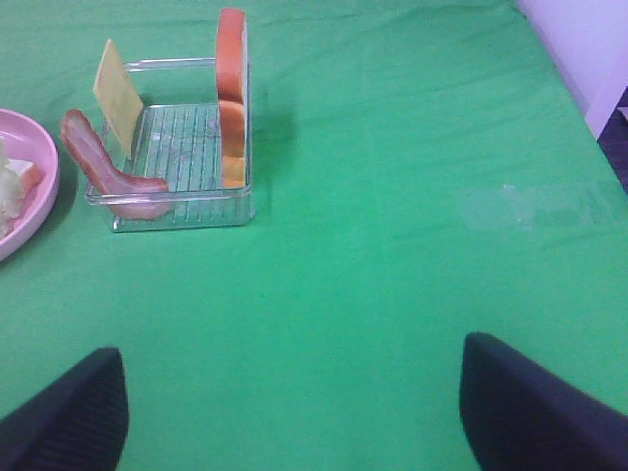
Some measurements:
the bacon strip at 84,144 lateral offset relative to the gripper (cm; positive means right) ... -15.2
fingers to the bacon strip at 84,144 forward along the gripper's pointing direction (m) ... 0.326
